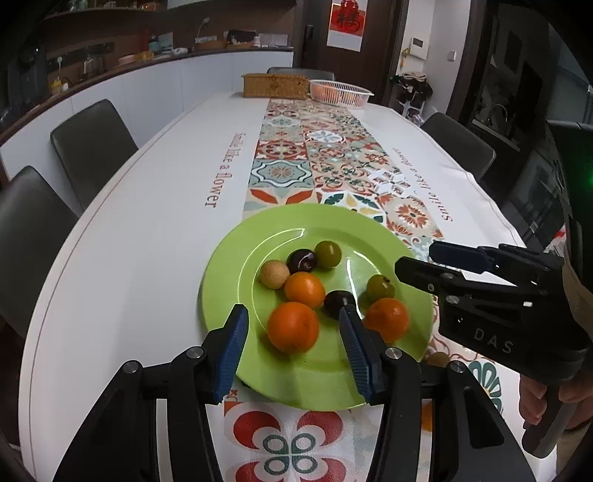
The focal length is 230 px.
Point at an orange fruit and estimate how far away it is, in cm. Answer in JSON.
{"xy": [293, 325], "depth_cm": 15.3}
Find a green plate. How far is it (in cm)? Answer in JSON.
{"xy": [314, 380], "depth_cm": 15.0}
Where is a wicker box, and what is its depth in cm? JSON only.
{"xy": [277, 86], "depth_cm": 70.3}
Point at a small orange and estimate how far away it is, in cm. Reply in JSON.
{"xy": [388, 317], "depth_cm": 16.1}
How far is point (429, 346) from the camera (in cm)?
18.3
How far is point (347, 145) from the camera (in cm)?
45.7
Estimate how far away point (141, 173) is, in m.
0.341
